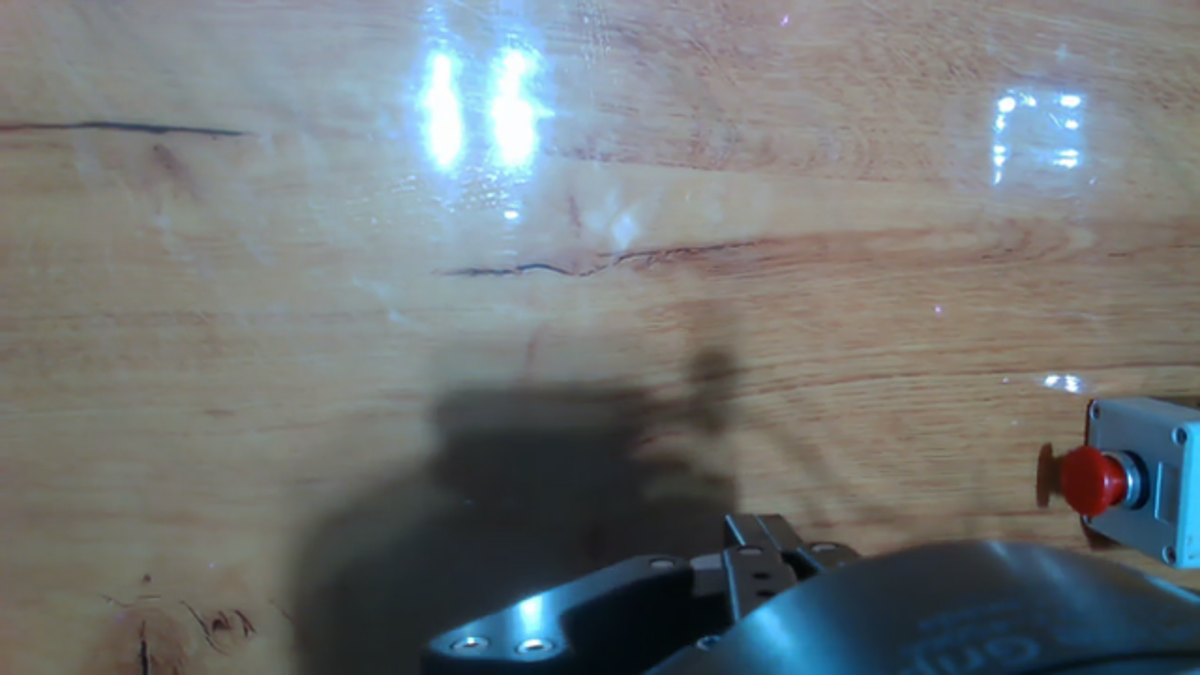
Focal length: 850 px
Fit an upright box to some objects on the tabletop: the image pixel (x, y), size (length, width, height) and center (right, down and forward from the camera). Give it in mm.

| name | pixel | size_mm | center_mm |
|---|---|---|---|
| red emergency stop button | [1090, 480] | [35, 17, 48] | [251, 71, 441] |

